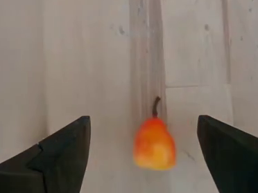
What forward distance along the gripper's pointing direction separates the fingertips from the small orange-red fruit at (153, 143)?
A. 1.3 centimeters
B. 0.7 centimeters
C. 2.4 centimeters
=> C
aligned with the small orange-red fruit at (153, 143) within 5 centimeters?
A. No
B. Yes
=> B
